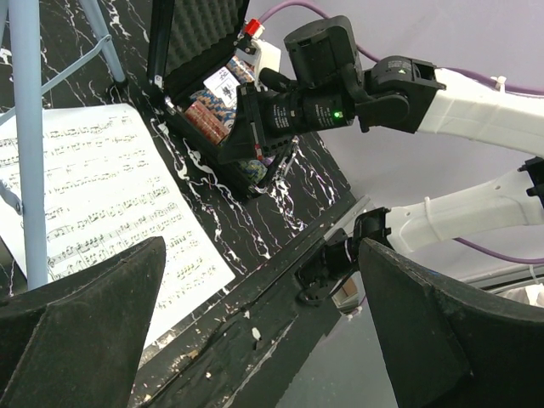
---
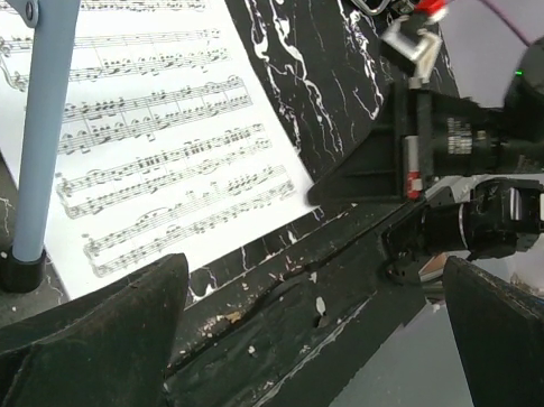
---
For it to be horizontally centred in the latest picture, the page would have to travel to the right.
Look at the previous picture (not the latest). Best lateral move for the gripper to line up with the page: left.
